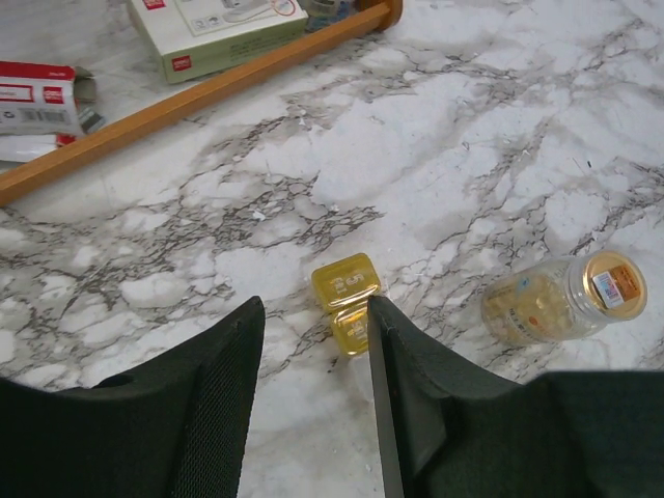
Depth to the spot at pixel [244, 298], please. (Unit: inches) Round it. 10 inches
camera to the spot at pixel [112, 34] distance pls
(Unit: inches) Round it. 12 inches
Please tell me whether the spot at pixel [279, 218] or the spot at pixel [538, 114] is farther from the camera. the spot at pixel [538, 114]
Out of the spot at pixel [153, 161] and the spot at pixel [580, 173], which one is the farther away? the spot at pixel [580, 173]
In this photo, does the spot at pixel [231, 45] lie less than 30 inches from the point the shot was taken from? yes
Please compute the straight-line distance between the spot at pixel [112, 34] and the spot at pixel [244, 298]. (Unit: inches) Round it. 9 inches
